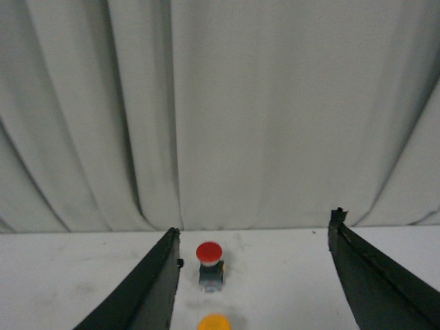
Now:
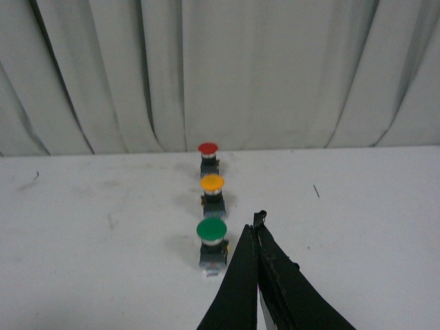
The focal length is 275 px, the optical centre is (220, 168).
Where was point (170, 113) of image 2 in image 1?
[161, 193]
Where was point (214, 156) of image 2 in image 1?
[216, 264]
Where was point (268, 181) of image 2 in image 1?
[287, 289]
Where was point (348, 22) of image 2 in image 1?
[398, 91]
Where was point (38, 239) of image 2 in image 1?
out of view
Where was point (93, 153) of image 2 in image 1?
[69, 232]
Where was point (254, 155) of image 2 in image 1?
[267, 238]
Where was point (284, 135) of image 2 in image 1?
[305, 215]
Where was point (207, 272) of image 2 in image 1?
out of view
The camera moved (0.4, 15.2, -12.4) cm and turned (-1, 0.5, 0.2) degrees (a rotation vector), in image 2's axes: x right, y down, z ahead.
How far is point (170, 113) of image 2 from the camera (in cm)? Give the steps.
Same point in image 1: (161, 193)
Lens distortion: small
With the camera's turn undone = (161, 193) rotated by (1, -0.5, -0.2) degrees = (159, 188)
Parallax in y = 188 - 113 = 75 px
Pixels from centre = 188 - 168 = 20 px
Depth = (focal length · move down - pixels from centre · move ahead) / parallax = (275 · 15.2 - 20 · (-12.4)) / 75 = (4180 - (-248)) / 75 = 4428 / 75 = 59.0 cm
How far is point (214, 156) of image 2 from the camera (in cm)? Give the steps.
Same point in image 1: (216, 264)
Lens distortion: small
With the camera's turn undone = (216, 264) rotated by (1, -0.5, -0.2) degrees = (214, 259)
Parallax in y = 259 - 156 = 103 px
Pixels from centre = 259 - 168 = 91 px
Depth = (focal length · move down - pixels from centre · move ahead) / parallax = (275 · 15.2 - 91 · (-12.4)) / 103 = (4180 - (-1128.4)) / 103 = 5308.4 / 103 = 51.5 cm
